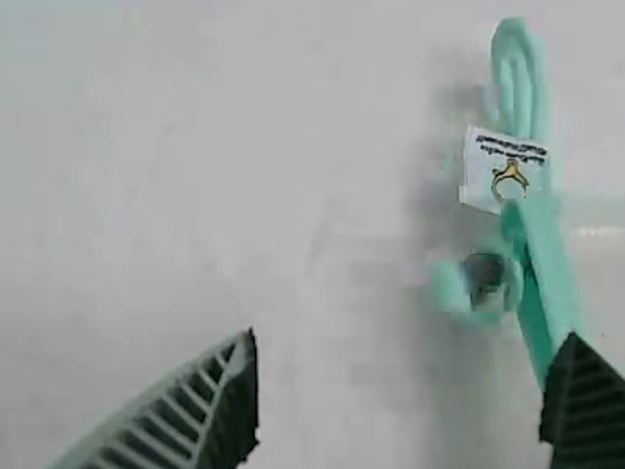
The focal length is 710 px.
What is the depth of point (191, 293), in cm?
23.3
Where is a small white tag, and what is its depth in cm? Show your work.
Pixel: (504, 164)
Endpoints: (465, 168), (548, 176)
Span in the image = √((548 − 465)² + (176 − 168)²) = 83 px
Real span ≈ 2.4 cm
Depth = focal length × real span / span in the image = 710 × 2.4 / 83 = 20.5 cm
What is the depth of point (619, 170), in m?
0.238
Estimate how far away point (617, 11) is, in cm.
26.6
